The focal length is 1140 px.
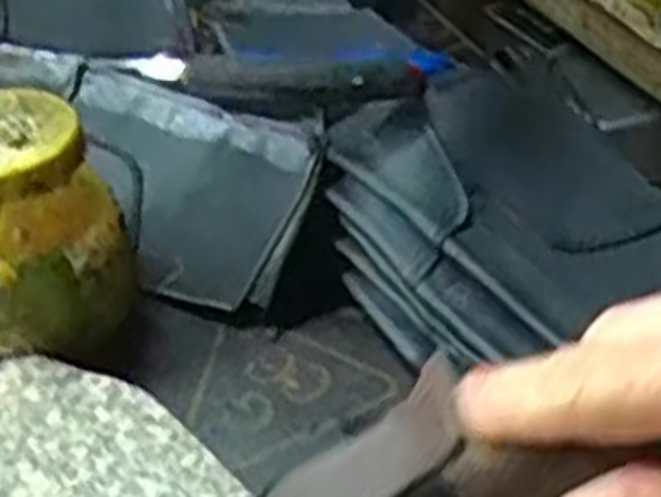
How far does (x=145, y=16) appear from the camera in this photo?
0.532 meters

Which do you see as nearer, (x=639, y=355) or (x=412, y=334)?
(x=639, y=355)

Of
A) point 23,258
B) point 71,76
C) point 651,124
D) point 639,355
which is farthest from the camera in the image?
point 651,124

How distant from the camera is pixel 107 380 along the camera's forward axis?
0.401 meters

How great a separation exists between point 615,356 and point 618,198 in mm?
183

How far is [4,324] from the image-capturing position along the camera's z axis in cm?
40.5

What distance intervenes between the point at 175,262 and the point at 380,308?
86mm

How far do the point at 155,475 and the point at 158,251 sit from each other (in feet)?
0.390

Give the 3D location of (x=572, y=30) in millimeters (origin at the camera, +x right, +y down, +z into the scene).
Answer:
(278, -251, 1316)

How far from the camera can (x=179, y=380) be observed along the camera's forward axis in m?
0.428

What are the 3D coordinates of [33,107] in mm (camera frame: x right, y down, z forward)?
(-104, -49, 404)

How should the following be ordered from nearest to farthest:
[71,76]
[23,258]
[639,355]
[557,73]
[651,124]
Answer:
[639,355] → [23,258] → [71,76] → [651,124] → [557,73]

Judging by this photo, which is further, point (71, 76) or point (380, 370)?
point (71, 76)

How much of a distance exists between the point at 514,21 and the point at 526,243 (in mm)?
1125

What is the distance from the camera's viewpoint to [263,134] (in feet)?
1.485

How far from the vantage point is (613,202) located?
42.1 cm

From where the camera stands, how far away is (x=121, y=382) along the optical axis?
0.401m

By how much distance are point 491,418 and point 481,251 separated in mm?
145

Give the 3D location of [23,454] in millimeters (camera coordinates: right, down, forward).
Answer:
(-102, 68, 378)

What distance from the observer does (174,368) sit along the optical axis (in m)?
0.433

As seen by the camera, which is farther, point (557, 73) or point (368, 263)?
point (557, 73)

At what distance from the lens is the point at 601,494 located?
0.827 ft

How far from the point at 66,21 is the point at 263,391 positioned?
215 mm
